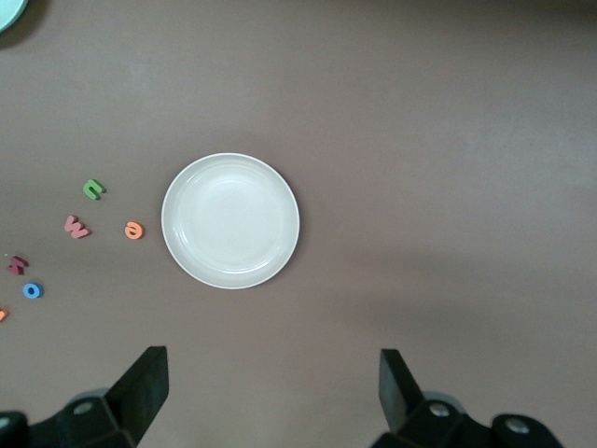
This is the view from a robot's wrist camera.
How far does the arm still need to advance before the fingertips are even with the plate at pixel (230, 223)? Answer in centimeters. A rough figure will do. 38
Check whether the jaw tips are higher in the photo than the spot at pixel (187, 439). yes
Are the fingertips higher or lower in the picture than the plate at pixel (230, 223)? lower
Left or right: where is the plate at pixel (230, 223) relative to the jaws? left
